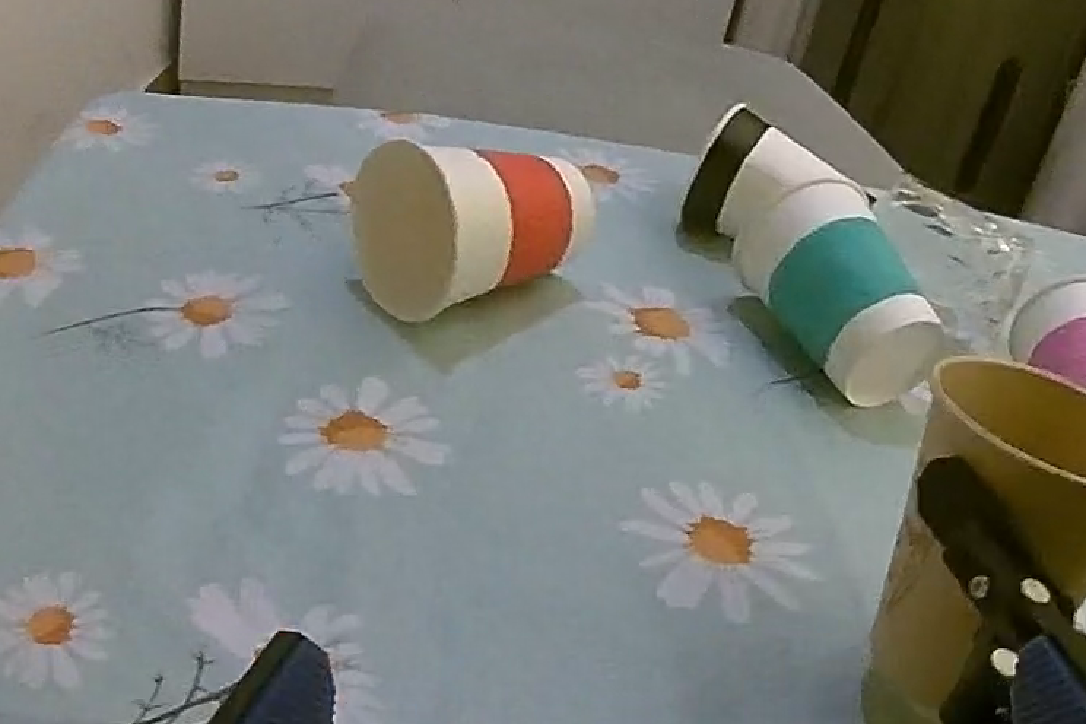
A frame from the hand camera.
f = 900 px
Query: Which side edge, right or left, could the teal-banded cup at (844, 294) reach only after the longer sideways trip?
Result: left
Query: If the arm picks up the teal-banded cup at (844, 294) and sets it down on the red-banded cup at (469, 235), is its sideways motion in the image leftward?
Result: yes
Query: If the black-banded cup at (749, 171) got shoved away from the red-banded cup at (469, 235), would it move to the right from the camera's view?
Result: yes
